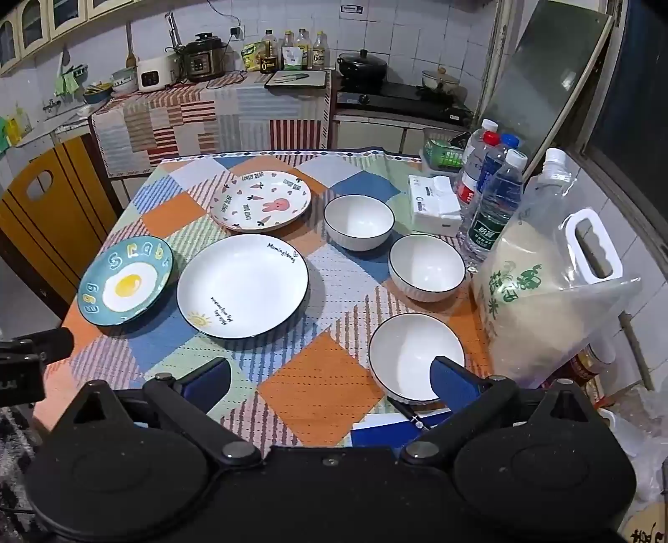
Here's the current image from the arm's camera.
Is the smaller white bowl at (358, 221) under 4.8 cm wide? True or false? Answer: false
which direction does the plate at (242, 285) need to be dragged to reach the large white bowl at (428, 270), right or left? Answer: right
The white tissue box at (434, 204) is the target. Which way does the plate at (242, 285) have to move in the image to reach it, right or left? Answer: right
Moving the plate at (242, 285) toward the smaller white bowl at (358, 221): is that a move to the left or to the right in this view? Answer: right
